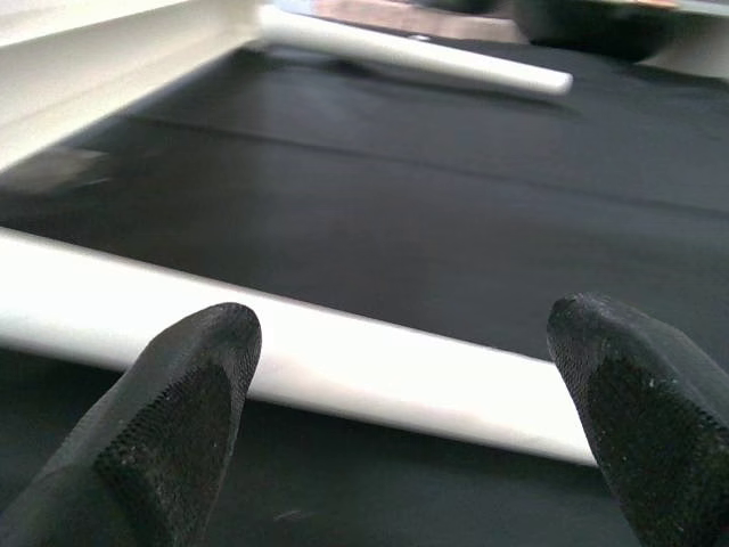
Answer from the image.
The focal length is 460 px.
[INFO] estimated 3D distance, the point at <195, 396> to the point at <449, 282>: 16.3 centimeters
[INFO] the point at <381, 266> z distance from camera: 22.3 centimeters
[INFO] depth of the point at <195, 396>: 7.0 centimeters
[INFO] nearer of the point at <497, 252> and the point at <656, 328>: the point at <656, 328>
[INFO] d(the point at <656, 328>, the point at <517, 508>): 8.5 centimeters
